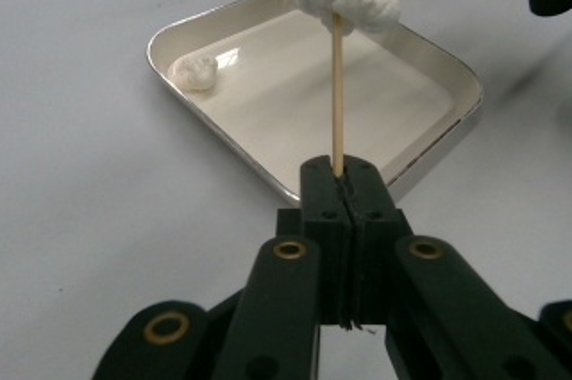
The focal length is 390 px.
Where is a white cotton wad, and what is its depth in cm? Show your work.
Pixel: (193, 70)
Endpoints: (193, 57), (193, 90)
Apparent size = 90 - 57 = 33 px
True size ≈ 1.7 cm
Depth = focal length * true size / apparent size = 390 * 1.7 / 33 = 20.1 cm
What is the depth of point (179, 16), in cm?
25.7
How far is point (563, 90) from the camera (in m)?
0.266
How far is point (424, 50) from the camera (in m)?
0.246
